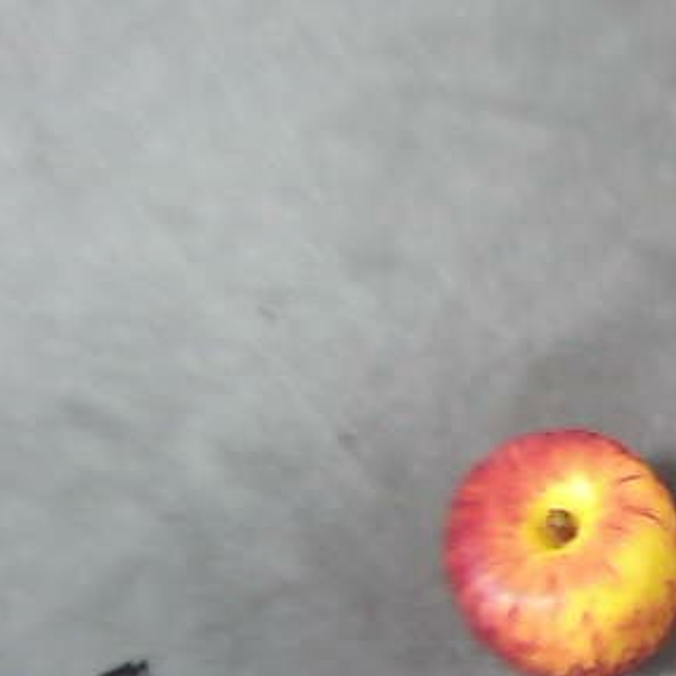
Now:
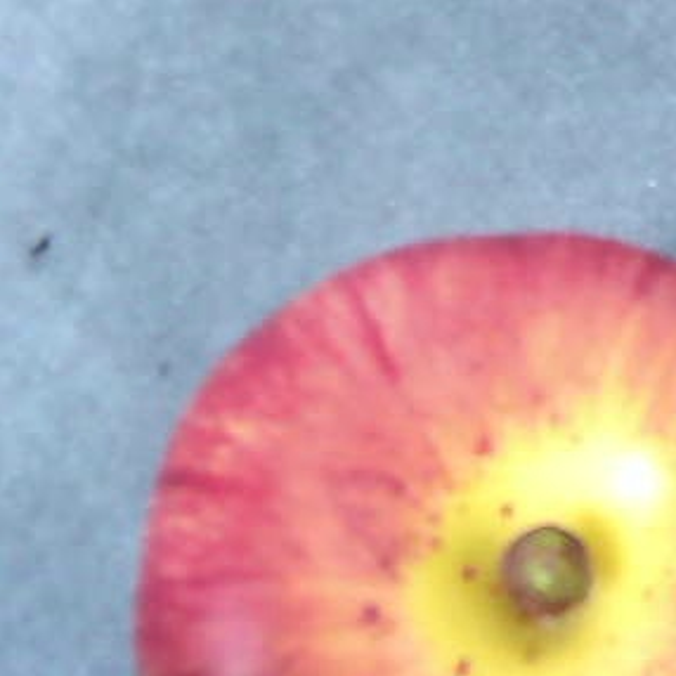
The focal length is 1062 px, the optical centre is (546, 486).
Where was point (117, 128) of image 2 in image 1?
[382, 398]
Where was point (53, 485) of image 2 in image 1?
[339, 531]
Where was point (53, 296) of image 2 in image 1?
[348, 459]
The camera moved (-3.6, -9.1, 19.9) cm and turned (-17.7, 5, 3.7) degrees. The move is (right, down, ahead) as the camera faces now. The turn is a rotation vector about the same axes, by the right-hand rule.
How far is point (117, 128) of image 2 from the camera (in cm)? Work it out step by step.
Same point in image 1: (382, 398)
Lens distortion: small
With the camera's turn undone = (382, 398) rotated by (17.7, -5, -3.7) degrees = (251, 58)
Disparity in x = 251 − 117 = 134 px
Pixels from centre = 251 − 546 = -295 px
Depth = (focal length × move right − pixels from centre × move ahead) / disparity = (1062 × (-3.6) − (-295) × 19.9) / 134 = (-3823.2 − (-5870.5)) / 134 = 2047.3 / 134 = 15.3 cm
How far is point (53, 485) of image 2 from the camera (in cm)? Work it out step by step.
Same point in image 1: (339, 531)
Lens distortion: small
With the camera's turn undone = (339, 531) rotated by (17.7, -5, -3.7) degrees = (224, 211)
Disparity in y = 211 − 485 = -274 px
Pixels from centre = 211 − 486 = -275 px
Depth = (focal length × move down − pixels from centre × move ahead) / disparity = (1062 × (-9.1) − (-275) × 19.9) / (-274) = (-9664.2 − (-5472.5)) / (-274) = -4191.7 / (-274) = 15.3 cm
